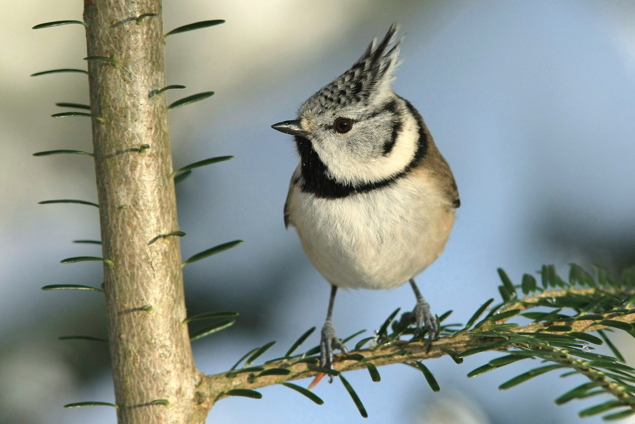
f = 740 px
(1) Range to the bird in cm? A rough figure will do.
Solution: 22 cm
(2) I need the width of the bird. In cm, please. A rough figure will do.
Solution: 5 cm
